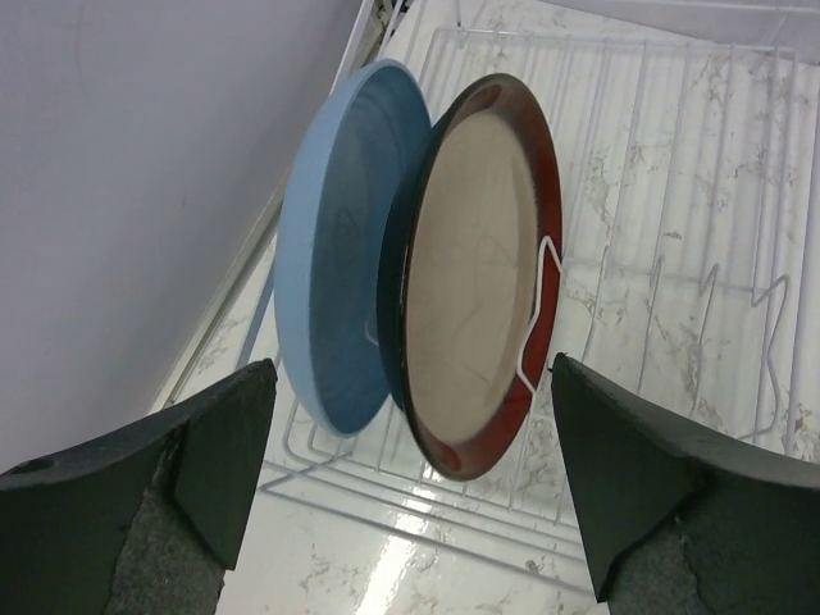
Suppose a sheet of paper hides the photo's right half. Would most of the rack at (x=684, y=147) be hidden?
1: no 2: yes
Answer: 2
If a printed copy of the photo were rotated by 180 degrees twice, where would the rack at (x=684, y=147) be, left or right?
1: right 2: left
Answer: 1
